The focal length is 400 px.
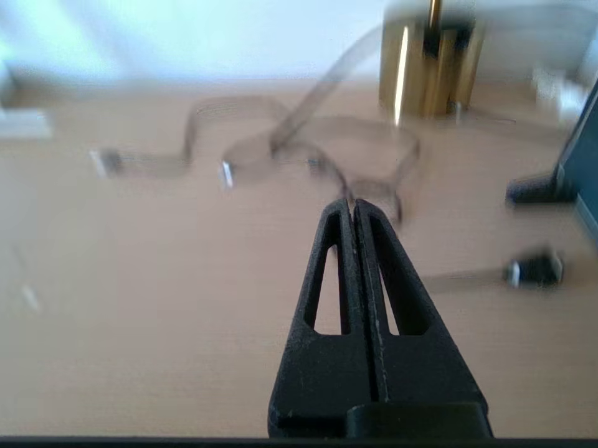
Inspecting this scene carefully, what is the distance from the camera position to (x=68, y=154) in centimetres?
50.0

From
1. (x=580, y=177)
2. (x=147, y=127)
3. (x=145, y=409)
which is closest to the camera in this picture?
(x=145, y=409)

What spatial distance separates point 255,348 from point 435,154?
0.981 ft

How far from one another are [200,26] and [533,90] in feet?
1.52

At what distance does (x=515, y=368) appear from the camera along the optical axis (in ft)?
0.93

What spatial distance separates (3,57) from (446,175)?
63.5cm

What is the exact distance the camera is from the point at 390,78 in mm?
492

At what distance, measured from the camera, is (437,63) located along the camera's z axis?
445mm

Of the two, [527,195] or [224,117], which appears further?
[224,117]

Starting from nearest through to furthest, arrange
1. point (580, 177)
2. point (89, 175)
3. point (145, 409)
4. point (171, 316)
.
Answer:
1. point (145, 409)
2. point (171, 316)
3. point (580, 177)
4. point (89, 175)

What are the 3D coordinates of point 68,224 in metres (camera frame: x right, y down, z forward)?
(-0.230, 0.001, 0.413)

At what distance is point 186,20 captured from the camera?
0.55 meters

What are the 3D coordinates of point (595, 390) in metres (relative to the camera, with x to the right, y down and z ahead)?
(0.205, 0.115, 0.268)

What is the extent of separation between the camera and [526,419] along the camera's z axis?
0.26 meters

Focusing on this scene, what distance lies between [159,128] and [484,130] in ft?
1.34

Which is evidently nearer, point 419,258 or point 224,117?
point 419,258

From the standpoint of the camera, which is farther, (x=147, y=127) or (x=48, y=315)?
(x=147, y=127)

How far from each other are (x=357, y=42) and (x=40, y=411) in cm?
53.2

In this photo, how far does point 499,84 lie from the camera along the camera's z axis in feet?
1.81

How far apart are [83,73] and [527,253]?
2.068ft

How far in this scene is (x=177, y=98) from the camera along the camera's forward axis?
1.905 ft

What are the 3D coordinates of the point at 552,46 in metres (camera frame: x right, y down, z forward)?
(0.349, -0.245, 0.537)

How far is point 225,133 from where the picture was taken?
0.51 metres
